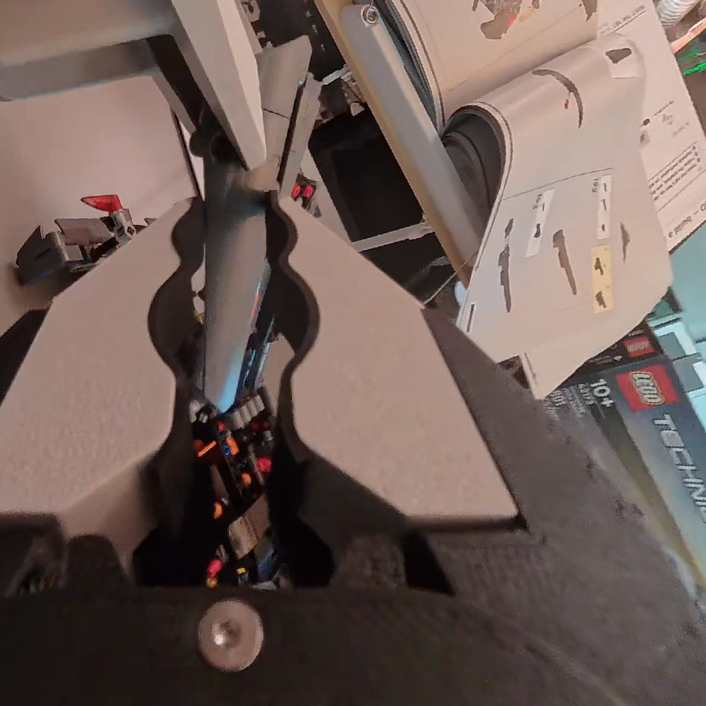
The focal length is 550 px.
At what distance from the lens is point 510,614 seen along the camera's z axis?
6.5 cm

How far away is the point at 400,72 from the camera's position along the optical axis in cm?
37.1

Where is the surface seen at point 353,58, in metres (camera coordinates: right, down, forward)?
(0.000, -0.215, 0.375)

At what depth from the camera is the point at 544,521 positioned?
7.3 cm

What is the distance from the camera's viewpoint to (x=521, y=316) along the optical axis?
0.475 metres

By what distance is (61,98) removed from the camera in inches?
11.83

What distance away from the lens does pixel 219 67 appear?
11.3 centimetres

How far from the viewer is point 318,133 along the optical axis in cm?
127.7

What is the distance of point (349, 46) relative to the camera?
370 millimetres

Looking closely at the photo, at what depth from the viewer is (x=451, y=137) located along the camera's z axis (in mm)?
398

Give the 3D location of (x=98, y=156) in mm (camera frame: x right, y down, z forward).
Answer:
(-167, -130, 320)

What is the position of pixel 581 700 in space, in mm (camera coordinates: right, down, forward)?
(17, 27, 57)
